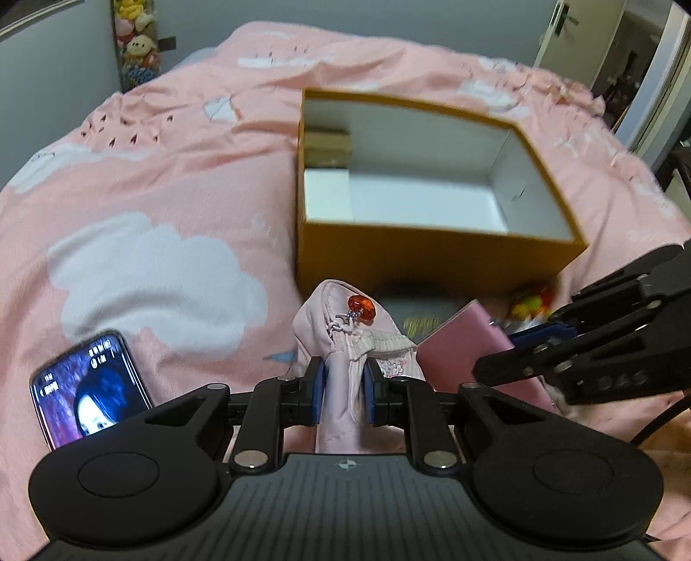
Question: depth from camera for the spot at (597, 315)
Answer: 0.144 m

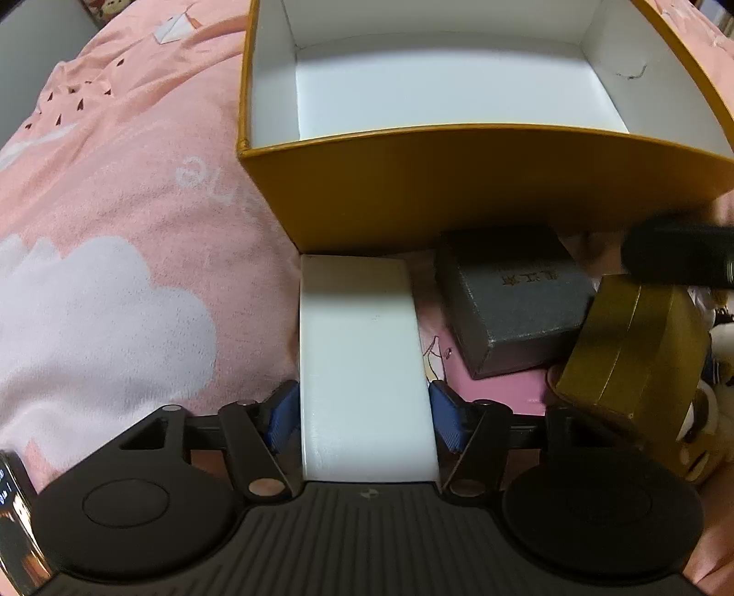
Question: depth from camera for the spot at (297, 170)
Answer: 0.112 m

